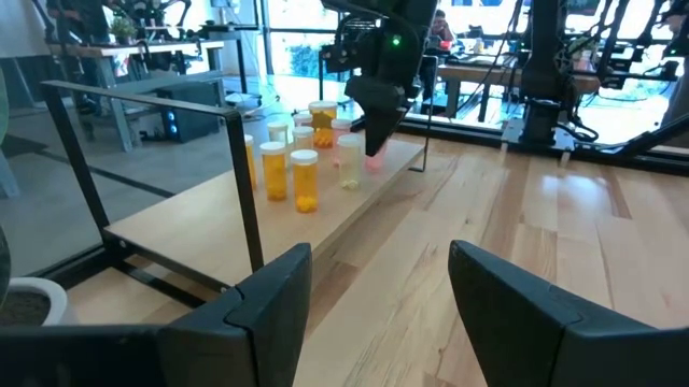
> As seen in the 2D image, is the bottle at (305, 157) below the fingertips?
No.
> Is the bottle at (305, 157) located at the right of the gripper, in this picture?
No.
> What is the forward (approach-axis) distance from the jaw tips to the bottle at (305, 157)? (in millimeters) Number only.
247
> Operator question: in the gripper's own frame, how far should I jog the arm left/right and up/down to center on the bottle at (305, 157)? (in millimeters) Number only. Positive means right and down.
(-54, 27)
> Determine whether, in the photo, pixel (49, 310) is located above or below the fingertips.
Below.
